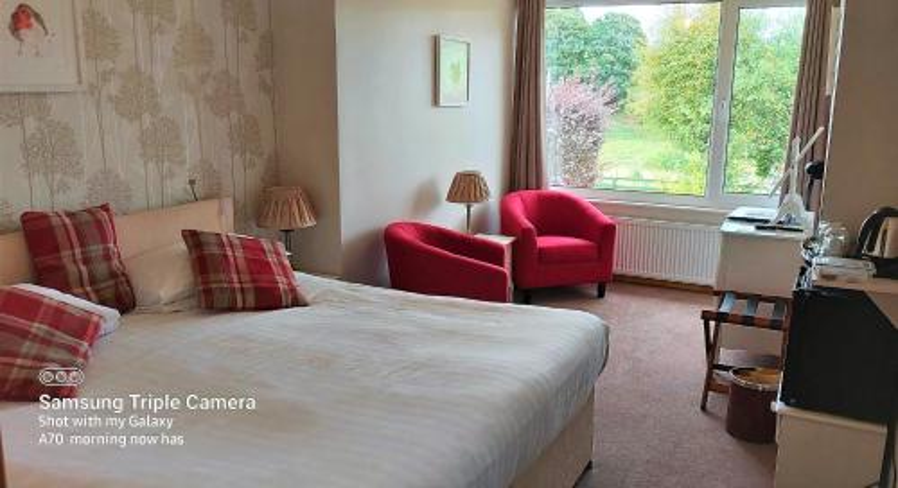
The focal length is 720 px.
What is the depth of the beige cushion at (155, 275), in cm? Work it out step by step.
Edge pixels: (154, 249), (170, 310)
Physical size ≈ 26.8 cm
Size in pixels = sqrt((170 - 154)^2 + (310 - 249)^2) = 63 px
Distance from the camera = focal length * physical size / size in pixels = 720 * 26.8 / 63 = 306.3 cm
